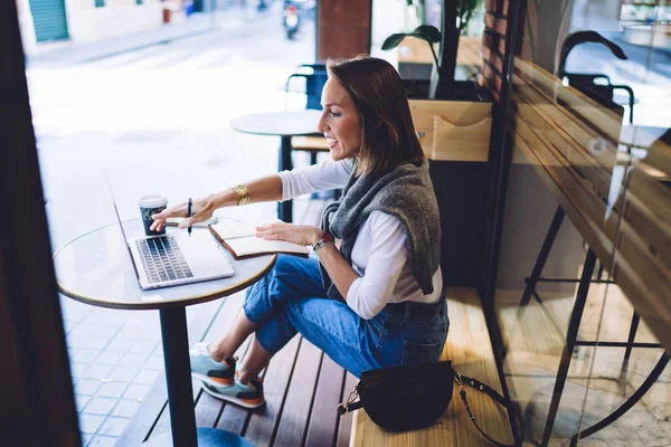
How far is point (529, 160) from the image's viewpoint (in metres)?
2.15

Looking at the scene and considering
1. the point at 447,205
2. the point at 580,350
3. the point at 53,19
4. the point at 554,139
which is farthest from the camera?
the point at 53,19

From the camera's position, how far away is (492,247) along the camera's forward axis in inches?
104

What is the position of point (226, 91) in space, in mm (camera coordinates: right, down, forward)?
(-1600, -1944, 8836)

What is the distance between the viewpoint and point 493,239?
264cm

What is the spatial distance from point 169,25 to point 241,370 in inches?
737

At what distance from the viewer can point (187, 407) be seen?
5.96 ft

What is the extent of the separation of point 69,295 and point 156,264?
9.2 inches

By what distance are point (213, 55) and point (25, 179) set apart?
13270 mm

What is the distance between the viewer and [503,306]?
8.00 ft

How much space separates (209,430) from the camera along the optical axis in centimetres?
214

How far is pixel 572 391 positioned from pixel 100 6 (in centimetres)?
1590

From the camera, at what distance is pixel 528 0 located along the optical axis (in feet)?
7.43

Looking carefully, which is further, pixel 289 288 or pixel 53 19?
pixel 53 19

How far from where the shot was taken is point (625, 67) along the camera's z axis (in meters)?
1.17

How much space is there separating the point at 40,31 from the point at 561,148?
13459mm

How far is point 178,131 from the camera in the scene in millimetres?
6758

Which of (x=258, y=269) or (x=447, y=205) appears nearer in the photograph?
(x=258, y=269)

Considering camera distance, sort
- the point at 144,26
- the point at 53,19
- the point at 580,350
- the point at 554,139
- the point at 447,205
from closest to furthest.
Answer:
the point at 580,350
the point at 554,139
the point at 447,205
the point at 53,19
the point at 144,26

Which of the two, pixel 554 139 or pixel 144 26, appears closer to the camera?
pixel 554 139

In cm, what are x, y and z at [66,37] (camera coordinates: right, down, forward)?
(-605, -419, 1355)

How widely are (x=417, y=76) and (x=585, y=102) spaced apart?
141 inches

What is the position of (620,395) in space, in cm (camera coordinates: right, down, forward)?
(56, 34, 118)
